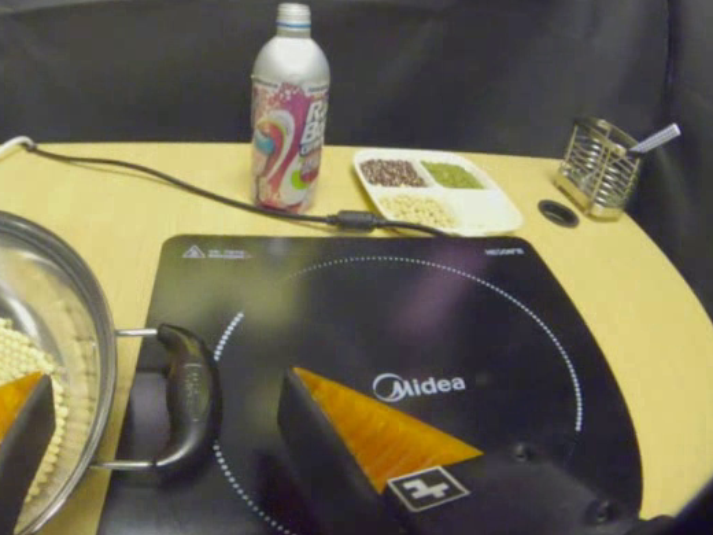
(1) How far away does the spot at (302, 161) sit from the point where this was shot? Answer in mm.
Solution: 362 mm
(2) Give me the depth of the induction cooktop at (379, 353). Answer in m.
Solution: 0.228 m
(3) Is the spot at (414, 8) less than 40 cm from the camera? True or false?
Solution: false
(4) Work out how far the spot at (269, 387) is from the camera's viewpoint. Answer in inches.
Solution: 7.8 in
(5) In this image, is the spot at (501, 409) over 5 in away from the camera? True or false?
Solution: true
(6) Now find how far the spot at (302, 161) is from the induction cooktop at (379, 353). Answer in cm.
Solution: 21.0 cm
